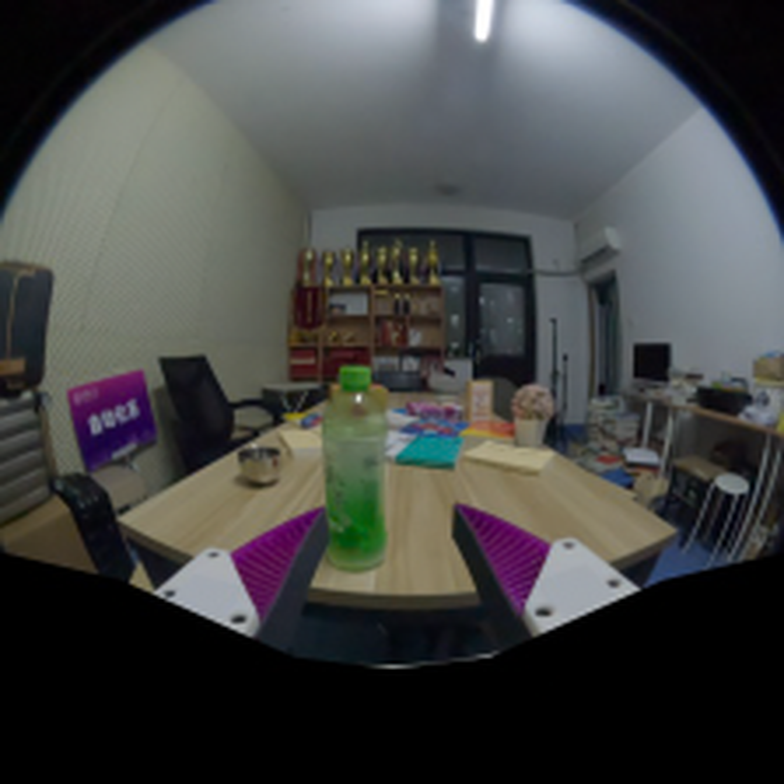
**Question:** A robot ignoring depth compares the image sizes of the small round metal cup at 257,463 and the green plastic bottle at 355,414. Would it underestimate or overestimate the true size of the small round metal cup at 257,463 relative to the green plastic bottle at 355,414?
**Answer:** Underestimate

**Question:** With sorted(objs, key=lambda o: -o.x), would the small round metal cup at 257,463 appear after or before a detection at the image's centre column?
**Answer:** After

**Question:** In a depth map where nearer surfaces are rendered brighter, which of the green plastic bottle at 355,414 or the small round metal cup at 257,463 would appear brighter?
**Answer:** The green plastic bottle

